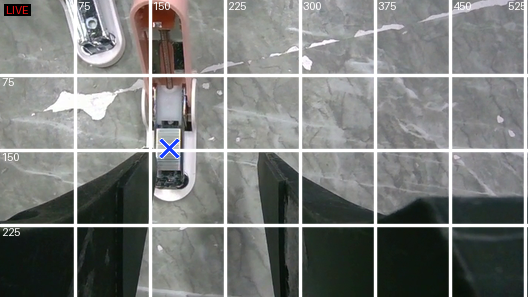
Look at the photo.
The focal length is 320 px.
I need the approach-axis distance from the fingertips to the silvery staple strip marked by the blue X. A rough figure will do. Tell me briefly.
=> 1 centimeter forward.
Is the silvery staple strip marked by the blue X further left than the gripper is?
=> yes
